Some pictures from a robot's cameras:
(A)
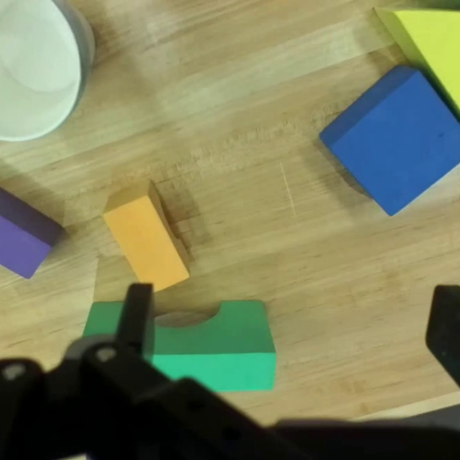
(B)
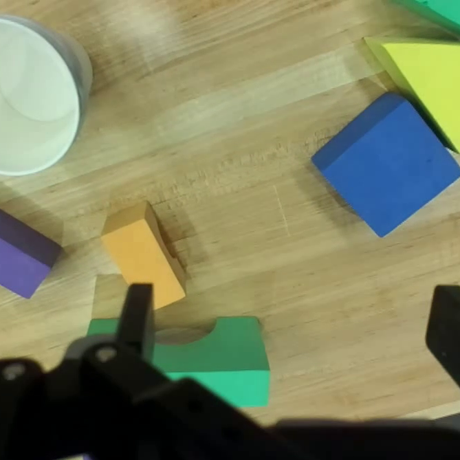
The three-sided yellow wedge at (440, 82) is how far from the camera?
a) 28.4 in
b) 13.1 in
b)

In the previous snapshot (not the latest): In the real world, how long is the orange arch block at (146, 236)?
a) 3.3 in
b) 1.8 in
a)

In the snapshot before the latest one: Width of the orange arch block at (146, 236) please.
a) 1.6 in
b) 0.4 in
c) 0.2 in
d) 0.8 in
a)

